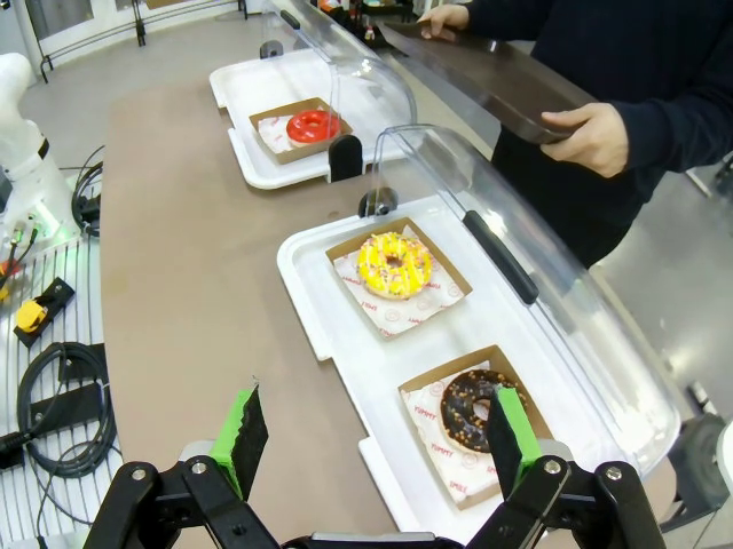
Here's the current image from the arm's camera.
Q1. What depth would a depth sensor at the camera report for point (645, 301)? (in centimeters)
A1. 167.4 cm

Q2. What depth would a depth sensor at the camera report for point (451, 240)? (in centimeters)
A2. 57.0 cm

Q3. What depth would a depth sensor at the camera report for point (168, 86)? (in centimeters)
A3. 82.0 cm

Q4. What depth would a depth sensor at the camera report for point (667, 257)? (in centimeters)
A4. 183.9 cm

